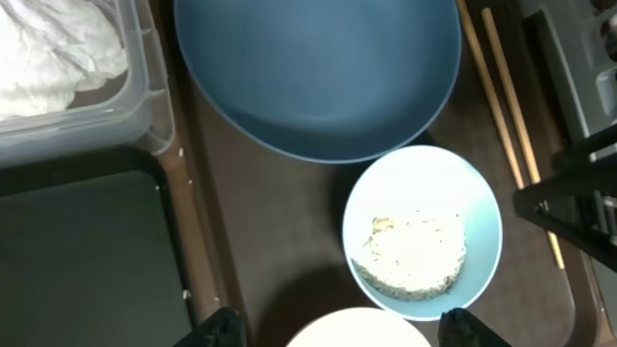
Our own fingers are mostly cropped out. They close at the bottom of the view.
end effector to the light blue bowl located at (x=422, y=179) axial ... 22.4 centimeters.
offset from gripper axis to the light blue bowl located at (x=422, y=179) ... Right 6.3 centimeters, then down 7.1 centimeters.
